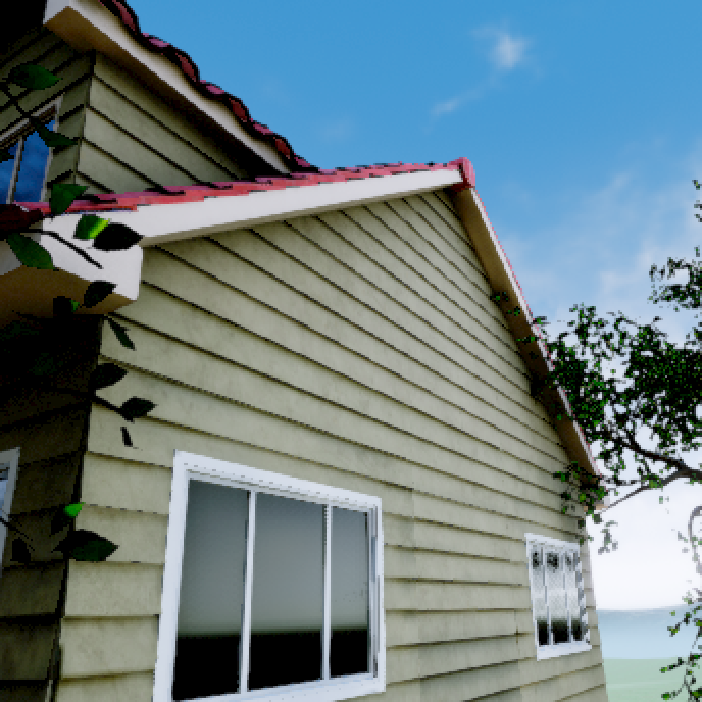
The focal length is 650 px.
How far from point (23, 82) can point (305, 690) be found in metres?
3.50

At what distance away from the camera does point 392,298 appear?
6.12 meters

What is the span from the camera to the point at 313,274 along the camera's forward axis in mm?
5173

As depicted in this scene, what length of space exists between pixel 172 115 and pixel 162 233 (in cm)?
178

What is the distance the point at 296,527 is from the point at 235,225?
79.3 inches

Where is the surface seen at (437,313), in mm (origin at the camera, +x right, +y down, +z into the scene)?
(946, -385, 6833)

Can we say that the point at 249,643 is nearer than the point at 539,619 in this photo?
Yes

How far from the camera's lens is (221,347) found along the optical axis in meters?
4.18

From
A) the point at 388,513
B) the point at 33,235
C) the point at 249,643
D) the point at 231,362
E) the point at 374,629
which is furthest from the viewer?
the point at 388,513

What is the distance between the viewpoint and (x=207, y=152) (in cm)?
523

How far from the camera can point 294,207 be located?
4700mm

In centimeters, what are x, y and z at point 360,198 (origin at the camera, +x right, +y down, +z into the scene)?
(11, -124, 549)

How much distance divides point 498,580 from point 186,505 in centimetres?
400

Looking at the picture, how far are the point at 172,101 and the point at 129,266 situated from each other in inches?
82.6

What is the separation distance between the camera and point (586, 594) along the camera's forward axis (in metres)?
8.67

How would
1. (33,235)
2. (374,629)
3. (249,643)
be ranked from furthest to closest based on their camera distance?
(374,629) → (249,643) → (33,235)

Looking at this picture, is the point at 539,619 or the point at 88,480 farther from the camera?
the point at 539,619

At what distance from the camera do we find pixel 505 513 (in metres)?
7.03

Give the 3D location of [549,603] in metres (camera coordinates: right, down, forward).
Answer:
(2.47, 3.12, 7.65)

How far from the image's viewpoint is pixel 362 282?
5.74 meters

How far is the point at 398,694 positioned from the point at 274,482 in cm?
198

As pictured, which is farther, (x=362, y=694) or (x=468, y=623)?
(x=468, y=623)

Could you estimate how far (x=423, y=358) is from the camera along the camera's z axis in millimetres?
6308
